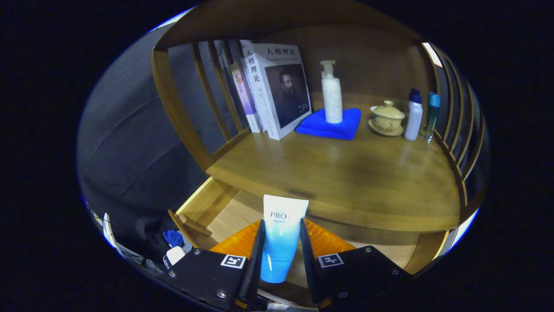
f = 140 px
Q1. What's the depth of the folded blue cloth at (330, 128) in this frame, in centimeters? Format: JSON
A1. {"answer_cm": 29.8}

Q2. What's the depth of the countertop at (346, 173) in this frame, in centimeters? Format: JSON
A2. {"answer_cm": 21.2}

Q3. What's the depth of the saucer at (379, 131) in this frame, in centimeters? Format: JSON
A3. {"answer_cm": 25.7}

